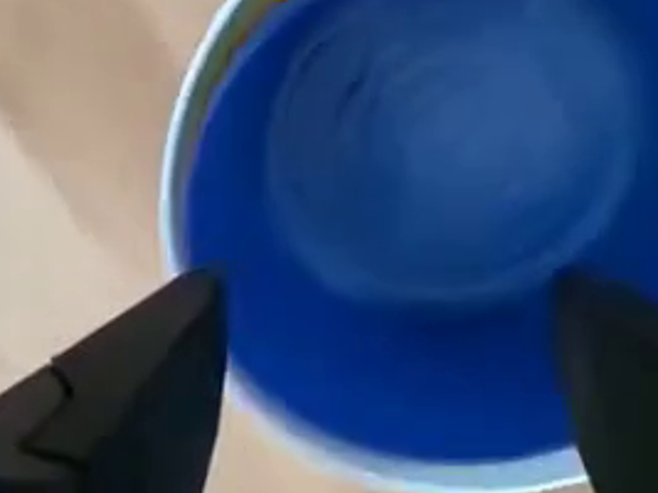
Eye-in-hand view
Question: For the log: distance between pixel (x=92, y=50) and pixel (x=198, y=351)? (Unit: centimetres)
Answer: 13.6 cm.

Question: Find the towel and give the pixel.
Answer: Not in the image.

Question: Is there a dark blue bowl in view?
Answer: Yes.

